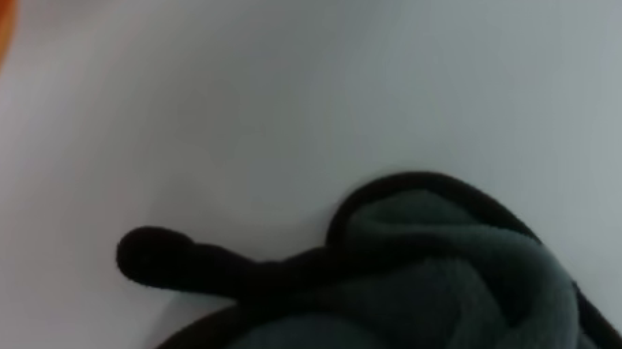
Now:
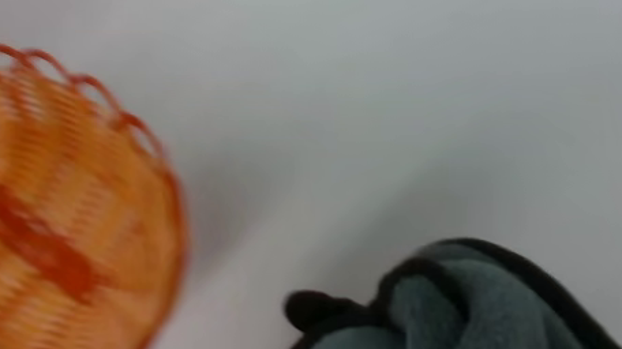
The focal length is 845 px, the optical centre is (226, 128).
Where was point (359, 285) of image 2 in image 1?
[322, 62]
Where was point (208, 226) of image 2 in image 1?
out of view
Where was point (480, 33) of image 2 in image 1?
out of view
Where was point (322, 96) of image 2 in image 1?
out of view
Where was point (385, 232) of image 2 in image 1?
out of view
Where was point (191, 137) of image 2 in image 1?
out of view
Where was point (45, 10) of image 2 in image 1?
out of view
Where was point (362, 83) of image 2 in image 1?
out of view
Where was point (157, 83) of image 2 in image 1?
out of view
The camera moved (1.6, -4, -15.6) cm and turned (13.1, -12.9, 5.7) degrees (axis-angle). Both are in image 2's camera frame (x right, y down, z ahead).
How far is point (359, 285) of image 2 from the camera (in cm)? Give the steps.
Match in image 1: (322, 62)
Lens distortion: small
With the camera's turn undone = (322, 62) rotated by (-13.1, 12.9, -5.7) degrees = (528, 239)
Parallax in x = 528 - 359 = 169 px
Pixels from centre = 528 - 226 = 302 px
Depth = (focal length * move right - pixels from centre * move ahead) / parallax = (845 * 1.6 - 302 * (-15.6)) / 169 = (1352 - (-4711.2)) / 169 = 6063.2 / 169 = 35.9 cm
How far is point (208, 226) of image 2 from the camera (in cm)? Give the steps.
Match in image 1: out of view, so can't triangulate
Depth ~ 38.1 cm
